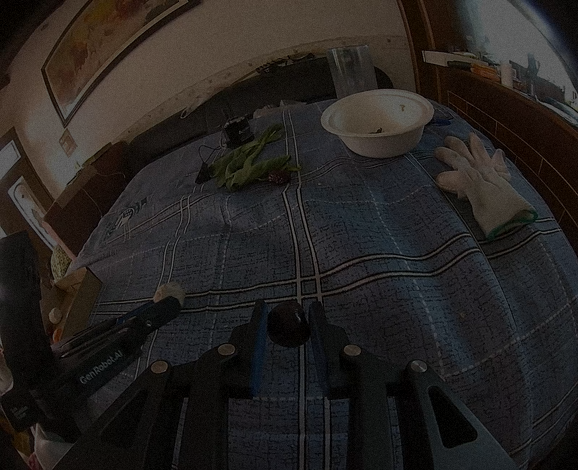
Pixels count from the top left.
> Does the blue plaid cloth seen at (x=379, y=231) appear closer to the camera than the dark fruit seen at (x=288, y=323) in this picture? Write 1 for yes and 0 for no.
0
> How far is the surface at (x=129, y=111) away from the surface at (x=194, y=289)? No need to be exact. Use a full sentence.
The surface at (x=129, y=111) and the surface at (x=194, y=289) are 1937 millimetres apart.
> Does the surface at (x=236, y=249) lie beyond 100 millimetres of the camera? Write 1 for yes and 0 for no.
1
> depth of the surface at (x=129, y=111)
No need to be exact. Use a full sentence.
Measured from the camera, the surface at (x=129, y=111) is 1200 millimetres away.
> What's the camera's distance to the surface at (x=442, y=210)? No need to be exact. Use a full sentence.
Along the camera's viewing axis, the surface at (x=442, y=210) is 150 millimetres out.
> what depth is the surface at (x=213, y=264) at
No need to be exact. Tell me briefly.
The scene depth at the surface at (x=213, y=264) is 204 millimetres.
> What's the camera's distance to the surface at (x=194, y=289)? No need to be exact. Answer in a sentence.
The distance from the camera to the surface at (x=194, y=289) comes out to 195 millimetres.
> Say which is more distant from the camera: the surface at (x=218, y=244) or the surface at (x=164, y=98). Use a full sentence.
As for the surface at (x=218, y=244) and the surface at (x=164, y=98), the farther away is the surface at (x=164, y=98).
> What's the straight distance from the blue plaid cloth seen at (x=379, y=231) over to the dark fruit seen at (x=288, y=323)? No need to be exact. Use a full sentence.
The blue plaid cloth seen at (x=379, y=231) and the dark fruit seen at (x=288, y=323) are 104 millimetres apart.
